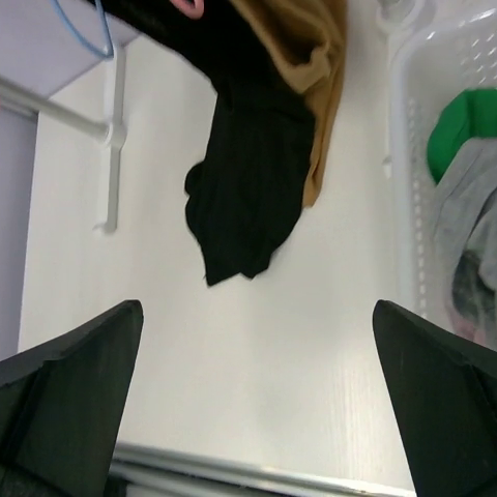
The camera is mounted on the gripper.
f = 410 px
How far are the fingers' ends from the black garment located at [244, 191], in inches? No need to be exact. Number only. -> 15
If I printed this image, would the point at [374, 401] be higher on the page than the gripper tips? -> no
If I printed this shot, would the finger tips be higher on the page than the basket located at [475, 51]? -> no
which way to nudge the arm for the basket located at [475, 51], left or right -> right
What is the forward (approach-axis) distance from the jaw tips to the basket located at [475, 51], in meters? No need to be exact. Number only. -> 0.26
